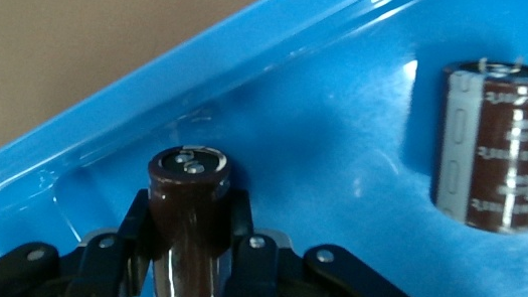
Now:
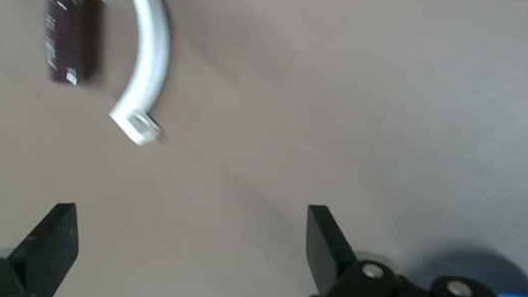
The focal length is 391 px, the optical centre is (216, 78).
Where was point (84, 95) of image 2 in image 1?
out of view
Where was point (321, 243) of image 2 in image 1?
on the gripper
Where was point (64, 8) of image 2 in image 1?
out of view
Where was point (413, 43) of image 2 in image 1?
out of view
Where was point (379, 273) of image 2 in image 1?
on the gripper
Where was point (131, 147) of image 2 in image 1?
out of view
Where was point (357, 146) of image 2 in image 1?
out of view
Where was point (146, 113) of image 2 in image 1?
out of view
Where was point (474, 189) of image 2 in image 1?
out of view
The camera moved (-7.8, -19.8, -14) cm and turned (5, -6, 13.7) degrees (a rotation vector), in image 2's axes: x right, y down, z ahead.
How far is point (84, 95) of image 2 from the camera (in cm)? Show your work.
Same point in image 1: out of view, so can't triangulate
Depth ~ 29.9 cm
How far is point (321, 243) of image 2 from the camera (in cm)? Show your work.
Same point in image 1: it moves with the camera, so can't triangulate
Depth ~ 12.8 cm
